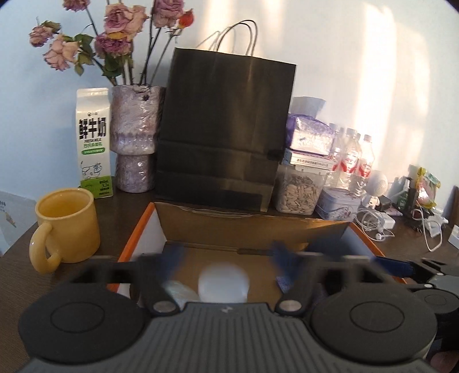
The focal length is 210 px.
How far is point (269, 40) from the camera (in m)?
0.432
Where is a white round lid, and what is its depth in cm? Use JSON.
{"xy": [223, 283], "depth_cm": 26.4}
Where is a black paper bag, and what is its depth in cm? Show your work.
Location: (224, 129)
Endpoints: (160, 122), (285, 139)
Size in pixels = √((285 − 160)² + (139 − 122)²) = 126 px
Actual size ≈ 25.7 cm
Distance = focal length × actual size ÷ size in pixels = 210 × 25.7 ÷ 126 = 42.8 cm
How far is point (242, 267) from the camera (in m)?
0.298
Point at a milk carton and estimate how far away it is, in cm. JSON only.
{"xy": [93, 143], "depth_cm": 35.8}
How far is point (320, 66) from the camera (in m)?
0.459
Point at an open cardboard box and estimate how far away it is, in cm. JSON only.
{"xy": [135, 232], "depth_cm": 22.0}
